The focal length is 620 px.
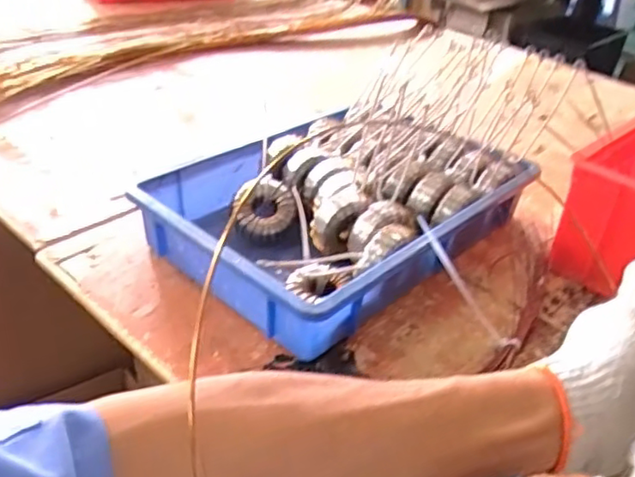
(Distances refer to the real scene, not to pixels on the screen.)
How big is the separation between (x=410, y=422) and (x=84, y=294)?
43.8 cm

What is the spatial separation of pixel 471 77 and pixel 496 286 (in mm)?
287

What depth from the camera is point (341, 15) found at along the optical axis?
1555 mm

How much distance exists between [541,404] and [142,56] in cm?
106.2

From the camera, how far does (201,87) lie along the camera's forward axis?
1154 mm

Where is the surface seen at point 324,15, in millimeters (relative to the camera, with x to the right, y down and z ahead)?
(18, -559, 1546)

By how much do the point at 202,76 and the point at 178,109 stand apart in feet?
0.479

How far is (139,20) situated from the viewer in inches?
58.08

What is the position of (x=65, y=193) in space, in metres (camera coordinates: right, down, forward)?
(-0.333, -0.060, 0.818)

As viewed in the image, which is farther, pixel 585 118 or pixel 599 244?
pixel 585 118

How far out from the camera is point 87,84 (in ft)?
3.574

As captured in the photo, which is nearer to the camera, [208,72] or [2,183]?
[2,183]

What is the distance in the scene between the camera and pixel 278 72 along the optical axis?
130.8 centimetres

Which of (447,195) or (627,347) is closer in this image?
(627,347)

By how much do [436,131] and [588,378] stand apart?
0.512 metres

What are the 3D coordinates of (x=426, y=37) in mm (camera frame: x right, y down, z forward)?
(266, -493, 1515)

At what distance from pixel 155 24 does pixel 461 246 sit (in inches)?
41.98

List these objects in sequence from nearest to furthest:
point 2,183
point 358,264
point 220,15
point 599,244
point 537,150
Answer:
point 358,264
point 599,244
point 2,183
point 537,150
point 220,15

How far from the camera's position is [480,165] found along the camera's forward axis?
0.762 metres

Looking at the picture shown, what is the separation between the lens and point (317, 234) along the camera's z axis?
0.691 metres

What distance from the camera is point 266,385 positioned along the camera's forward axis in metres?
0.316

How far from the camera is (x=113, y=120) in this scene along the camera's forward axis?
40.17 inches

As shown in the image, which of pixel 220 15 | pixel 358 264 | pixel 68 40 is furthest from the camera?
pixel 220 15
